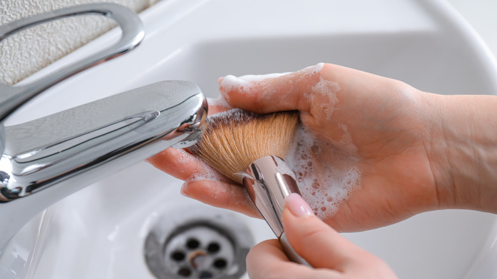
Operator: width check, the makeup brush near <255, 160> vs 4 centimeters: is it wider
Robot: Yep.
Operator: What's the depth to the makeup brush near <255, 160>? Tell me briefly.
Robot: Estimated at 36.2 centimeters.
